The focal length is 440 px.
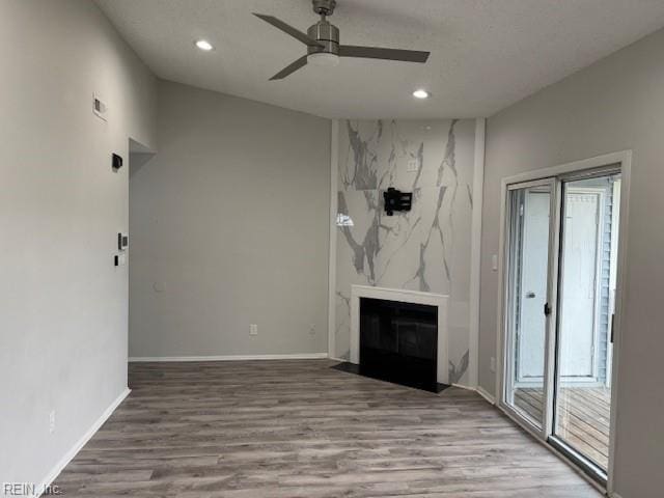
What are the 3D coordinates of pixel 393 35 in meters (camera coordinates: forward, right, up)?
(2.91, 0.41, 1.40)

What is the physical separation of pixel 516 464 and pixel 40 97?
3.67 metres

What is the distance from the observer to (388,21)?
272cm

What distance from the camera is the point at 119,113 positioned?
12.0 ft

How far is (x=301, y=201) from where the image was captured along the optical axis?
17.2 ft

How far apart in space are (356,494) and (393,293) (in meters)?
2.53

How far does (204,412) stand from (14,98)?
263cm

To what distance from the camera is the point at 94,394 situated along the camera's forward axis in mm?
3271

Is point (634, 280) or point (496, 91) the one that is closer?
point (634, 280)

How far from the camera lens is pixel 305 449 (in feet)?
10.1

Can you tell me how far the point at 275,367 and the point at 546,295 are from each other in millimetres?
2895

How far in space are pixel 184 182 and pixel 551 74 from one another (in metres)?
3.77

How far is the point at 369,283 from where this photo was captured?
16.5 feet

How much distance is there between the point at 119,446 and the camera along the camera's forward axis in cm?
305

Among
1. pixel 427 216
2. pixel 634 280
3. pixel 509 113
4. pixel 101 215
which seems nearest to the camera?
pixel 634 280

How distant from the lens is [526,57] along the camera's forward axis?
2.93 meters

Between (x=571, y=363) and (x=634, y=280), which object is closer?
(x=634, y=280)

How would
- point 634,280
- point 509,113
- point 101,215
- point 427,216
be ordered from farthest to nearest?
point 427,216 > point 509,113 > point 101,215 > point 634,280

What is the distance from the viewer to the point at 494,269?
13.4 feet

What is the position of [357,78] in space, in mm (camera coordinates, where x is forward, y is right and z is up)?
(3732, 215, 1441)

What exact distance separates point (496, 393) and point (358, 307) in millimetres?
1747

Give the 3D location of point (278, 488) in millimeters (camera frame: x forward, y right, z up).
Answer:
(2613, -316, -1413)
